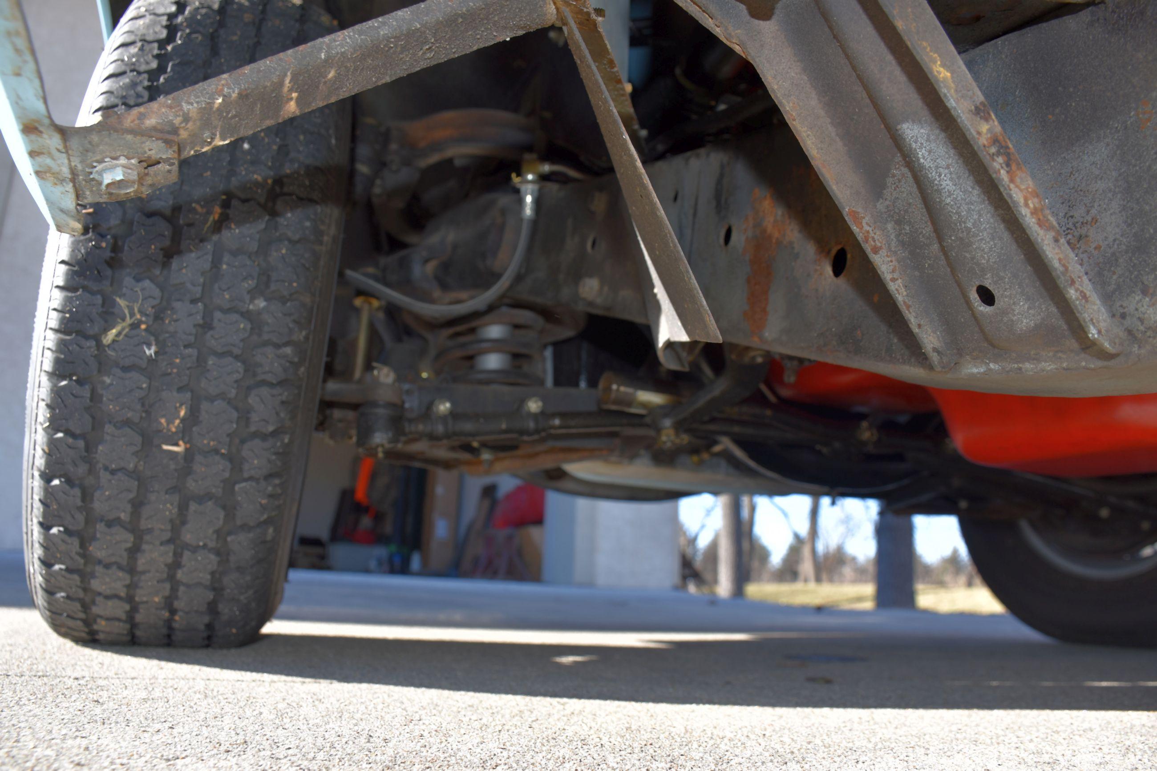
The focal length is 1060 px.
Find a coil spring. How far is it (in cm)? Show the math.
Pixel: (492, 348)
Opposite edges: (434, 354), (543, 343)
Size in pixels = sqrt((543 - 434)^2 + (354 - 343)^2) = 110 px
Actual size: about 11.2 cm
Distance from the camera = focal length * actual size / size in pixels = 1060 * 11.2 / 110 = 107.9 cm
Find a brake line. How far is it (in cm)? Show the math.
Pixel: (478, 300)
Opposite edges: (399, 306), (533, 228)
Size in pixels = sqrt((533 - 399)^2 + (306 - 228)^2) = 155 px
Actual size: about 14.8 cm
Distance from the camera = focal length * actual size / size in pixels = 1060 * 14.8 / 155 = 101.2 cm
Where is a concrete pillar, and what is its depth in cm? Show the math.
Pixel: (610, 542)
Opposite edges: (543, 536), (678, 549)
Size in pixels = sqrt((678 - 543)^2 + (549 - 536)^2) = 136 px
Actual size: about 61.7 cm
Distance from the camera = focal length * actual size / size in pixels = 1060 * 61.7 / 136 = 480.9 cm
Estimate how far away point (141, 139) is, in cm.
61.7
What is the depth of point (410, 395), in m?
1.038
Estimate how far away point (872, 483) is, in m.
1.346
